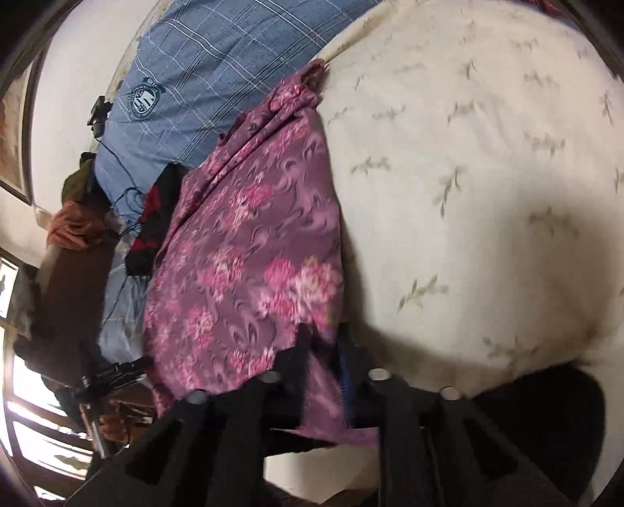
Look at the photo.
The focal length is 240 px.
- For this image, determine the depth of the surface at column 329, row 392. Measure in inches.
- 4.2 in
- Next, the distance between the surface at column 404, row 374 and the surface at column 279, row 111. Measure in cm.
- 25.8 cm
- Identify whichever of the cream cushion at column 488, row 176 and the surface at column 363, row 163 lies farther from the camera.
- the surface at column 363, row 163
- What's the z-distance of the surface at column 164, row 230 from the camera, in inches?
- 22.1 in
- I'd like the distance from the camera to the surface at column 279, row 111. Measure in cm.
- 21.8 cm
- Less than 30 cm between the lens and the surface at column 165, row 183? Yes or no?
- no
